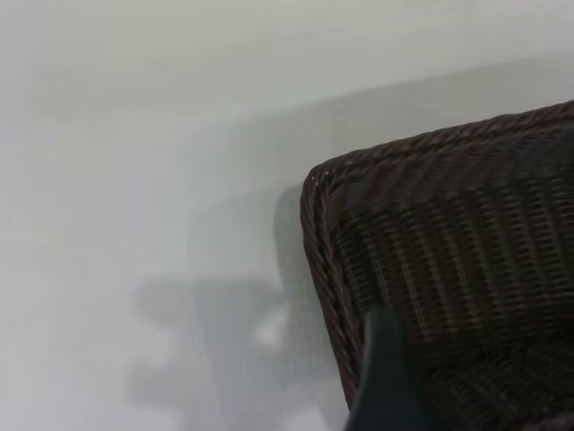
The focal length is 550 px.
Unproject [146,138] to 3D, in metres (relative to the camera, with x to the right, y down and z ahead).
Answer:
(-0.113, -0.065, 0.428)

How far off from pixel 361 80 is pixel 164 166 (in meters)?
0.18

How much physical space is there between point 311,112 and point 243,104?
56mm

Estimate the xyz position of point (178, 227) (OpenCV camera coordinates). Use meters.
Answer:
(-0.088, 0.004, 0.420)

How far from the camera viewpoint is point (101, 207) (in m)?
0.41

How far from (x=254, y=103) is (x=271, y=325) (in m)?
0.18

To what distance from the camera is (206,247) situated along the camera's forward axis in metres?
0.42

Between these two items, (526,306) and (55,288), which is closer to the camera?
(55,288)

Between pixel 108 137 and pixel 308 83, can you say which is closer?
pixel 108 137

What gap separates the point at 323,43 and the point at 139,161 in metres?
0.18

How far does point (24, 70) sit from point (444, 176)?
32.6 cm

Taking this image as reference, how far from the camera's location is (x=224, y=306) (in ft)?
1.36

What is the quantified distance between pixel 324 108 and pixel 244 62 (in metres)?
0.07

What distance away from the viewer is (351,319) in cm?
33.2

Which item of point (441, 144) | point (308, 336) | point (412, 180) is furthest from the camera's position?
point (308, 336)

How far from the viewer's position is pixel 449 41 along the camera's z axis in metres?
0.47

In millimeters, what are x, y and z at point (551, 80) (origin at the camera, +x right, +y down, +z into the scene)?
(224, -123, 482)

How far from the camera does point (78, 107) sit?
0.42m

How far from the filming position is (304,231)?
1.106ft

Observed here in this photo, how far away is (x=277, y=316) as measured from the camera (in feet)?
1.37

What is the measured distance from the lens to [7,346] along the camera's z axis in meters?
0.39

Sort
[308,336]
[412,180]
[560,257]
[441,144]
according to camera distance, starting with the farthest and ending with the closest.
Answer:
[560,257], [308,336], [412,180], [441,144]
